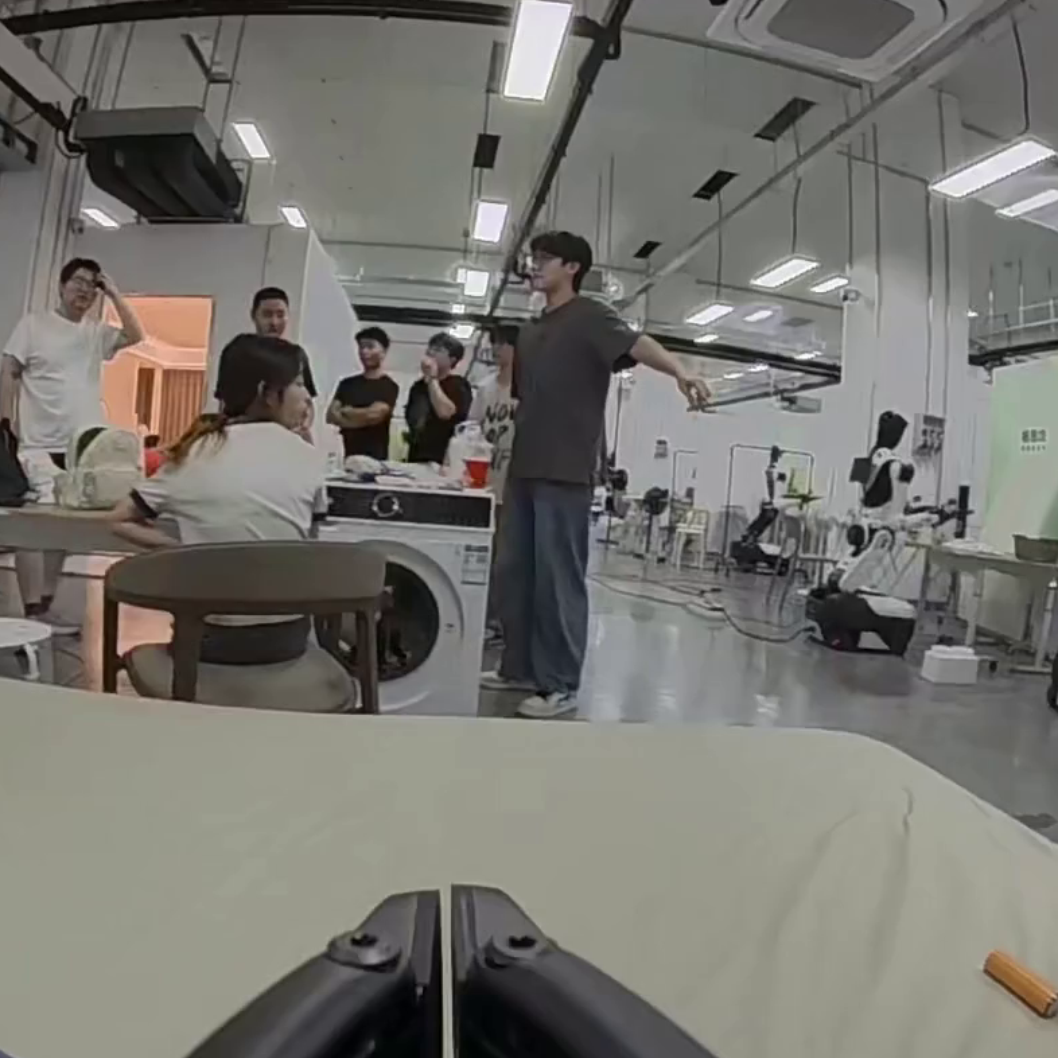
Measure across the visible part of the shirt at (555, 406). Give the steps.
Physical span ≈ 74.4 cm
Opposite edges: (533, 481), (589, 297)
Apparent span = √((589 - 533)² + (481 - 297)²) = 192 px
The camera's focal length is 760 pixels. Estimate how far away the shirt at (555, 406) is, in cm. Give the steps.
Depth = focal length × physical span / apparent span = 760 × 74.4 / 192 = 294.5 cm
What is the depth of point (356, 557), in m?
1.453
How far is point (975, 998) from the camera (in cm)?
41.3
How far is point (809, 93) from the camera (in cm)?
654.4
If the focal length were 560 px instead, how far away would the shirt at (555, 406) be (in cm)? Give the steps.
Depth = focal length × physical span / apparent span = 560 × 74.4 / 192 = 217.0 cm
